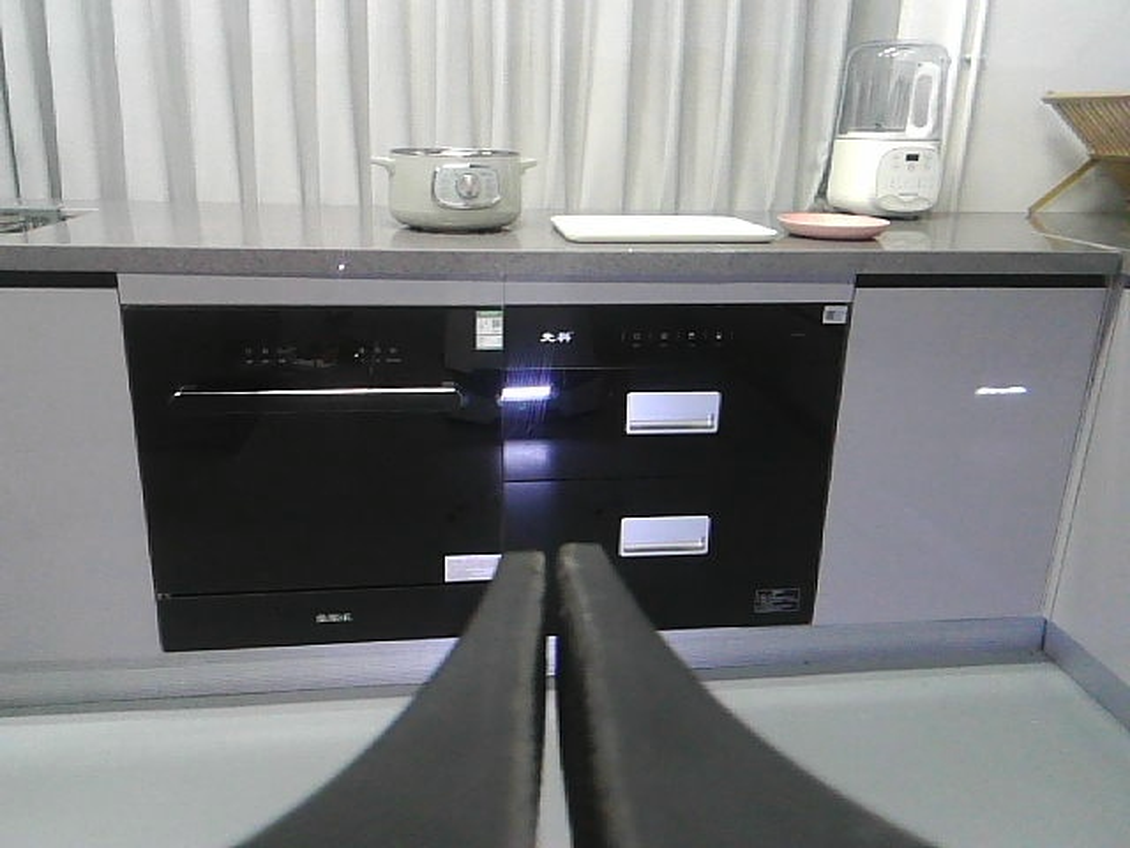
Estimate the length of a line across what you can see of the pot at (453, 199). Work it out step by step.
Real size ≈ 14.0 cm
Edge pixels: (453, 149), (453, 230)
Apparent size = 230 - 149 = 81 px
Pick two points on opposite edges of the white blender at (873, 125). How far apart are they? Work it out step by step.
Real size ≈ 22.1 cm
Edge pixels: (837, 122), (940, 133)
Apparent size = sqrt((940 - 837)^2 + (133 - 122)^2) = 104 px
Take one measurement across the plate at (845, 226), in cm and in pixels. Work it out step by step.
Real size ≈ 17.8 cm
Edge pixels: (780, 223), (884, 229)
Apparent size = sqrt((884 - 780)^2 + (229 - 223)^2) = 104 px
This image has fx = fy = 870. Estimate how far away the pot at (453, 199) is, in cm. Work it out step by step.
Depth = focal length * real size / apparent size = 870 * 14.0 / 81 = 150.4 cm
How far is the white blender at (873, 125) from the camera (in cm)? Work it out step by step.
Depth = focal length * real size / apparent size = 870 * 22.1 / 104 = 184.9 cm
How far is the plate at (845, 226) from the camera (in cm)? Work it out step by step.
Depth = focal length * real size / apparent size = 870 * 17.8 / 104 = 148.9 cm
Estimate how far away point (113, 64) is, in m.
1.832
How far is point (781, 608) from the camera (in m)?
1.642
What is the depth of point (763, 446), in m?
1.532
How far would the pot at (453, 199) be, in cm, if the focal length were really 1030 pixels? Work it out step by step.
Depth = focal length * real size / apparent size = 1030 * 14.0 / 81 = 178.0 cm
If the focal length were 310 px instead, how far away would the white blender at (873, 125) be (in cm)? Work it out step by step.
Depth = focal length * real size / apparent size = 310 * 22.1 / 104 = 65.9 cm
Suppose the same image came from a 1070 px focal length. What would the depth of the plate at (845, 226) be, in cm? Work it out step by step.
Depth = focal length * real size / apparent size = 1070 * 17.8 / 104 = 183.1 cm
